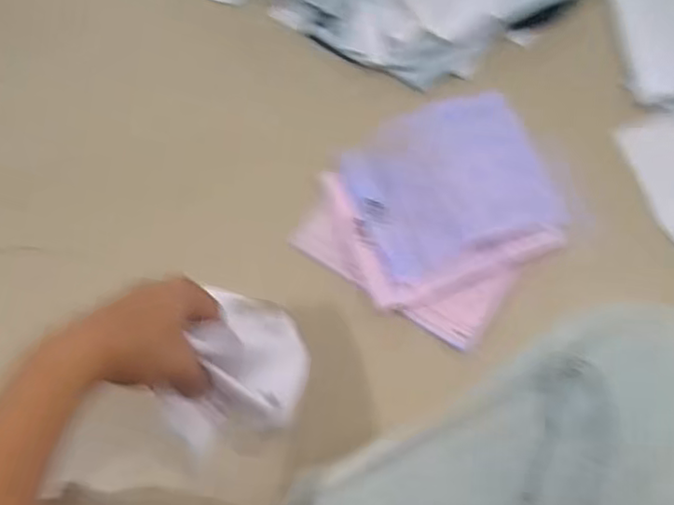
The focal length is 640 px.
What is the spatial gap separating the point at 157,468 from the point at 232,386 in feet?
0.499

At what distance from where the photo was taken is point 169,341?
1.470 feet

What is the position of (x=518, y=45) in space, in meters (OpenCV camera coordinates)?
(0.196, -0.223, 0.669)

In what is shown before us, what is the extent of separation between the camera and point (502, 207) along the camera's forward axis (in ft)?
1.945

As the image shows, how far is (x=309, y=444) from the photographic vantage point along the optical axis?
58.2 cm

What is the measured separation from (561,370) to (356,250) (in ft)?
0.877

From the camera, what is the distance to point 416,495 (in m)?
0.444

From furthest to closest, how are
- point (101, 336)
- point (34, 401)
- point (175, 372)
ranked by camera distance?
point (175, 372)
point (101, 336)
point (34, 401)

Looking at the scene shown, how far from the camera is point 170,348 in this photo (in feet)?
1.468

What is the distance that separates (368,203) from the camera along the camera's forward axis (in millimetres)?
633

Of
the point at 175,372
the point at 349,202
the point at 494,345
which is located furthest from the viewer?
the point at 349,202

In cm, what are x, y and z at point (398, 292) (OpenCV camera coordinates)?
(5.8, 3.7, 59.4)

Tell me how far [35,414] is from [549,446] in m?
0.288

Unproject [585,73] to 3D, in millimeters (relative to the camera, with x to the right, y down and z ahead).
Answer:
(262, -189, 645)

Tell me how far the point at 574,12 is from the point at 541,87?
9.9cm

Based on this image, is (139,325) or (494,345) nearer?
(139,325)

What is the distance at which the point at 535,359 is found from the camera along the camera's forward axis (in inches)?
16.01

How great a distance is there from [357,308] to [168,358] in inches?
7.96

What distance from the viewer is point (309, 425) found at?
23.11 inches

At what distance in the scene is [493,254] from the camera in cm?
58.3

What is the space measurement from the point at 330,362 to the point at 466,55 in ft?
1.155

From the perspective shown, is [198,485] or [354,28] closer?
[198,485]

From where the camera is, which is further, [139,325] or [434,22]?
[434,22]
